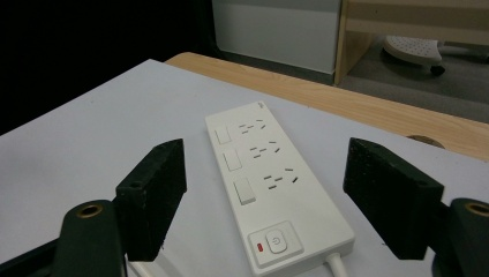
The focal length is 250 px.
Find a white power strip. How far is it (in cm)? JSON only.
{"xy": [292, 224], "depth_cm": 20.8}
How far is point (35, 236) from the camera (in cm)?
26.4
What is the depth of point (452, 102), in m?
1.230
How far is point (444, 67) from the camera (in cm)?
146.3
